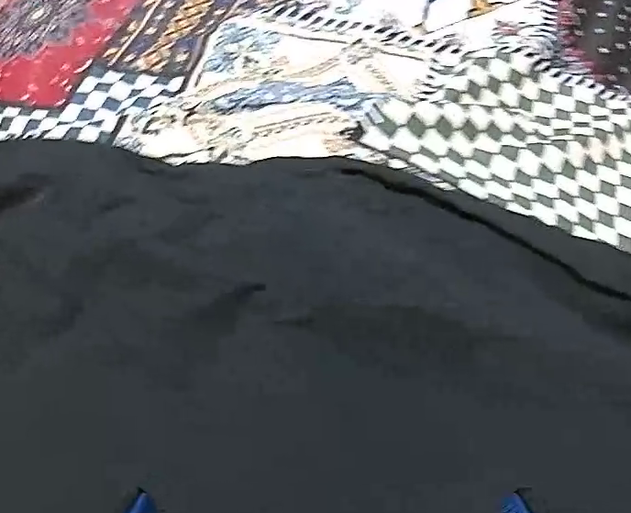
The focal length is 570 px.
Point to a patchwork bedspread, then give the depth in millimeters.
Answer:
[525, 135], 359 millimeters

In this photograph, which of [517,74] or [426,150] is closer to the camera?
[426,150]

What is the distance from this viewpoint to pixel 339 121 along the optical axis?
30.3 centimetres

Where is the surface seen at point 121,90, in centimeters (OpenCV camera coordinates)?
(-14.7, -13.2, 40.6)

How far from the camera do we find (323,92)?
0.386 m

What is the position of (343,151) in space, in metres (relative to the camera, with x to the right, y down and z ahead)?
(0.014, -0.054, 0.285)

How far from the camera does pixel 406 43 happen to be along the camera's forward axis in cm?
42.2

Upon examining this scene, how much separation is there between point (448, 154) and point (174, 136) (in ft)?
0.517

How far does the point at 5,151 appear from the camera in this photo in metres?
0.238

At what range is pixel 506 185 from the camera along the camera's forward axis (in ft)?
1.056

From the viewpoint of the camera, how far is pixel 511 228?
0.213 meters

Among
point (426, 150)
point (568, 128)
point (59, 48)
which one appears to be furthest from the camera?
point (59, 48)

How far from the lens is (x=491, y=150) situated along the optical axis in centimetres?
34.1

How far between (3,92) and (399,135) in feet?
1.088

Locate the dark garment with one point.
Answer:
[269, 373]

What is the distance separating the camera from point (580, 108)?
38.6cm

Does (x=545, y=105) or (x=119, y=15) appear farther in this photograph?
(x=119, y=15)

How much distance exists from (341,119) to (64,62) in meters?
0.269

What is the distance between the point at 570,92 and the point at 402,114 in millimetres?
170
